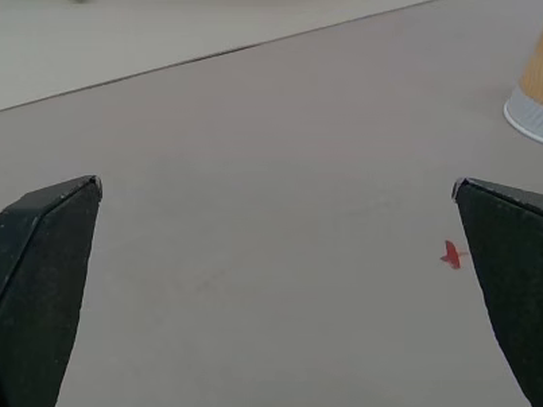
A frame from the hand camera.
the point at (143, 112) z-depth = 288 mm
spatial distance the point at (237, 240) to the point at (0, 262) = 148 mm
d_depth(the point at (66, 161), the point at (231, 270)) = 46 mm
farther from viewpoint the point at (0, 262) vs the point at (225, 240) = the point at (225, 240)
